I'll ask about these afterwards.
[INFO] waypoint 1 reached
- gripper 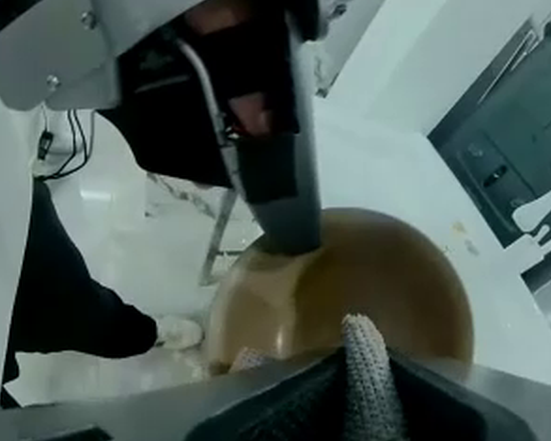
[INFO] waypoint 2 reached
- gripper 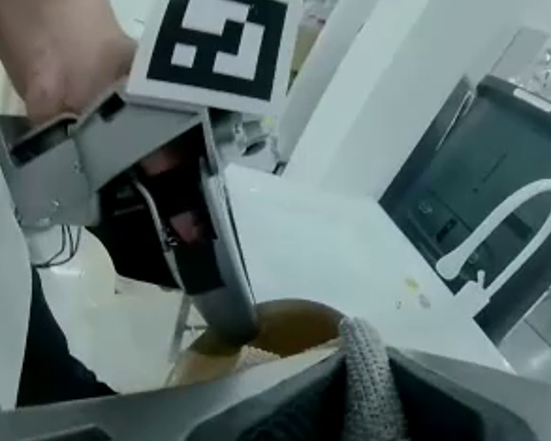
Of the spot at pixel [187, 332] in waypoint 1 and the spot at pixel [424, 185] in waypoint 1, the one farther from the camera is the spot at pixel [187, 332] in waypoint 1.
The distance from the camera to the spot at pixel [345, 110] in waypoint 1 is 64.0 centimetres.
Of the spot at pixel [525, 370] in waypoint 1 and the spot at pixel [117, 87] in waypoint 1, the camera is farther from the spot at pixel [525, 370] in waypoint 1.
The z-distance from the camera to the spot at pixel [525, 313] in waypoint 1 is 38.9 centimetres.
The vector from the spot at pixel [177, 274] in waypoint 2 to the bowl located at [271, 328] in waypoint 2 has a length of 6.5 centimetres.
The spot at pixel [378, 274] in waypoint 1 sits 13.8 centimetres from the camera.
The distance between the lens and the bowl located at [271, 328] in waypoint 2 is 17.0 centimetres.
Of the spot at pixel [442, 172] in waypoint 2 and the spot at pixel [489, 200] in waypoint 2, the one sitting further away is the spot at pixel [442, 172] in waypoint 2.
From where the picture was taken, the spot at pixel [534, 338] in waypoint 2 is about 168.1 centimetres away.
